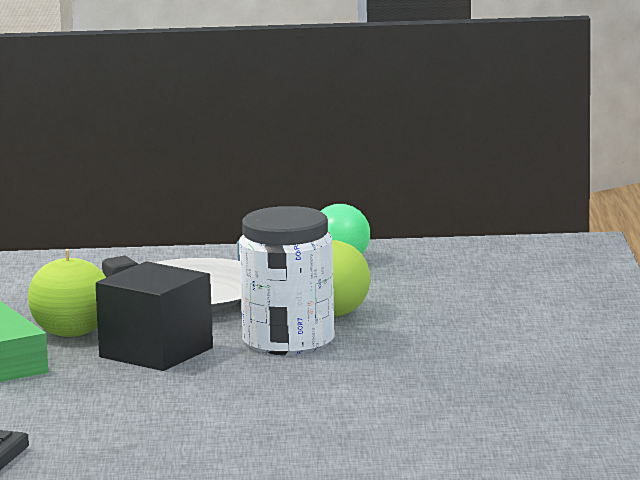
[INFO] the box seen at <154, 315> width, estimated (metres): 0.1
